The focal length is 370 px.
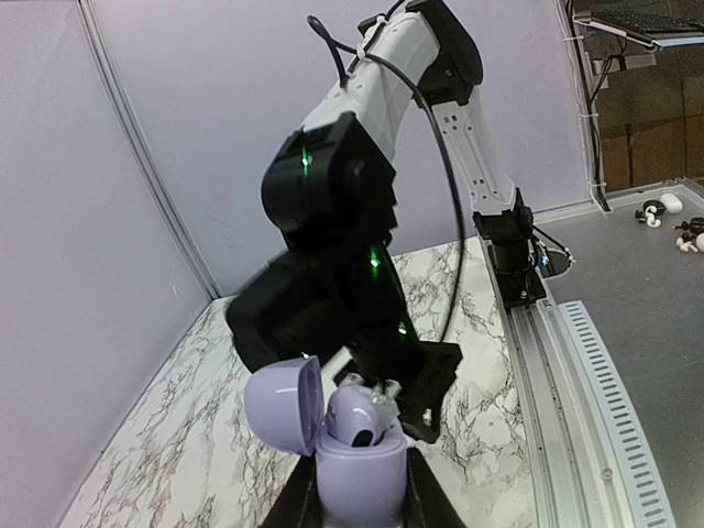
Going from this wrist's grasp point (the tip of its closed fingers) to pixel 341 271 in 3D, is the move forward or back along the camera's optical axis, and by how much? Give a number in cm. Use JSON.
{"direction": "forward", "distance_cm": 13.5}

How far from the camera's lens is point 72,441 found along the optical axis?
500 millimetres

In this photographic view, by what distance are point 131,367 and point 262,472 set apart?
1.528 feet

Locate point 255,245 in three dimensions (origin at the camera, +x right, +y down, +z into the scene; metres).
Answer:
(-0.263, -0.065, 0.924)

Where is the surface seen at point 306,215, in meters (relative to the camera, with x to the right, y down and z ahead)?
(-0.032, -0.035, 0.226)

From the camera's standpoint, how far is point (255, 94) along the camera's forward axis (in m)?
0.73

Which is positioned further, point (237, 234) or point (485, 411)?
point (237, 234)

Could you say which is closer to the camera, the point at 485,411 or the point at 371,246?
the point at 371,246

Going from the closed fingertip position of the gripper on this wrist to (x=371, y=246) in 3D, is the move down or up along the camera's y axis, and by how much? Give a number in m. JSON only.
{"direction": "up", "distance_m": 0.069}

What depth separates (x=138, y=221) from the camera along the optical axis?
801 mm

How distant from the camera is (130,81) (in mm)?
739

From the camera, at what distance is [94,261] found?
2.158 feet

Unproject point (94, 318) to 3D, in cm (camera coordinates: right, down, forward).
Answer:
(-54.6, 9.7, 62.9)

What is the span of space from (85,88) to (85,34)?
0.574 ft

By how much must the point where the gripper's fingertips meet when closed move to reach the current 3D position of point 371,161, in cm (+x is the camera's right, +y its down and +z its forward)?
(0.6, -12.0, 12.6)

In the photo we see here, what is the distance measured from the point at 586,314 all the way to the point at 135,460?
0.74m

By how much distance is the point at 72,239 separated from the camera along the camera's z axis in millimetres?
611

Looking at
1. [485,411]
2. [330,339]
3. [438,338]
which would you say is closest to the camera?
[330,339]

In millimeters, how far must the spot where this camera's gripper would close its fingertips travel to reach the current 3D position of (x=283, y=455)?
398

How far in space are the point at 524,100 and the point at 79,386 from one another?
104.0 cm

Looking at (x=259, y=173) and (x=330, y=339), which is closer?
(x=330, y=339)

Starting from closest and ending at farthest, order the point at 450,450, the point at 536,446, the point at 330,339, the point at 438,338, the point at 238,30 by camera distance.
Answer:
the point at 330,339
the point at 536,446
the point at 450,450
the point at 438,338
the point at 238,30

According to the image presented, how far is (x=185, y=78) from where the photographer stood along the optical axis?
72.5cm

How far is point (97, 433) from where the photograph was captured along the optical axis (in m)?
0.56

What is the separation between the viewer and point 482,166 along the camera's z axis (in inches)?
18.11

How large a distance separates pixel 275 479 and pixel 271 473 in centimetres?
1.2

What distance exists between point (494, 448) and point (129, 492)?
53.1 cm
